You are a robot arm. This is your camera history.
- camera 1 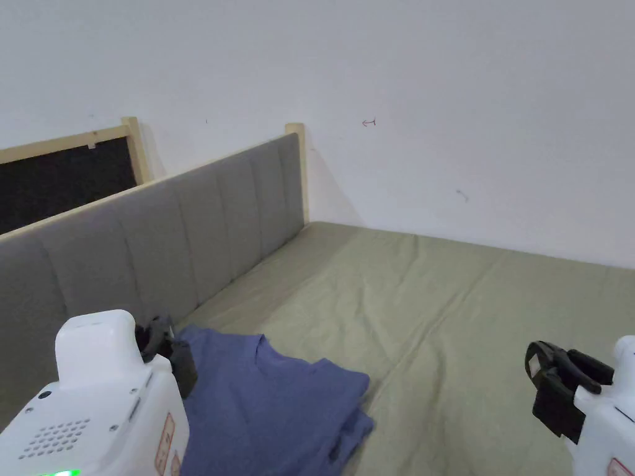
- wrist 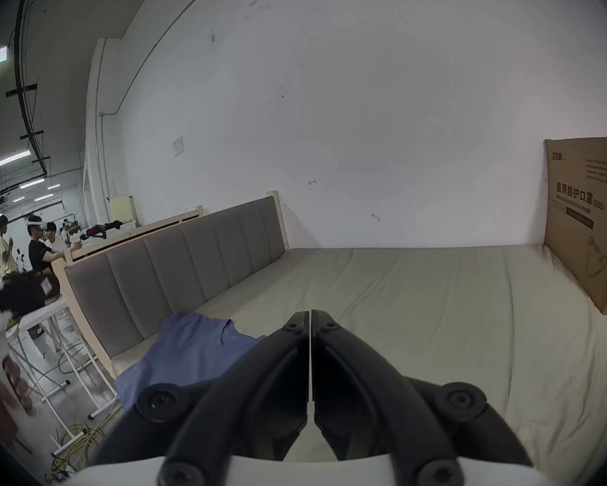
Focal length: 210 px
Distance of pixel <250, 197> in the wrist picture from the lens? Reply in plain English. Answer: The distance from the camera to pixel <250, 197> in the wrist picture is 144.2 cm.
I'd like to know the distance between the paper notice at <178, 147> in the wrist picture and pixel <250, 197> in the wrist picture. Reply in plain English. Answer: Measured point to point, the paper notice at <178, 147> in the wrist picture and pixel <250, 197> in the wrist picture are 109.2 cm apart.
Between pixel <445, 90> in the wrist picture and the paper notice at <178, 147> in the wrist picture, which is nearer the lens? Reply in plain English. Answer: Measured from the camera, the closer of the paper notice at <178, 147> in the wrist picture and pixel <445, 90> in the wrist picture is pixel <445, 90> in the wrist picture.
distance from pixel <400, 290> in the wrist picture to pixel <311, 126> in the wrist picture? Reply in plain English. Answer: Taking depth into account, pixel <400, 290> in the wrist picture and pixel <311, 126> in the wrist picture are 92.5 cm apart.
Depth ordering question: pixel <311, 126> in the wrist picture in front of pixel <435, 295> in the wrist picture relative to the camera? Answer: No
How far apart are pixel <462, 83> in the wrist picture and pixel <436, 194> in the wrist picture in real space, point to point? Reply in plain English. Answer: The segment joining pixel <462, 83> in the wrist picture and pixel <436, 194> in the wrist picture has a length of 55.3 cm.
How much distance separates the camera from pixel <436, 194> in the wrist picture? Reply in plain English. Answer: Looking through the camera, pixel <436, 194> in the wrist picture is about 85.5 cm away.
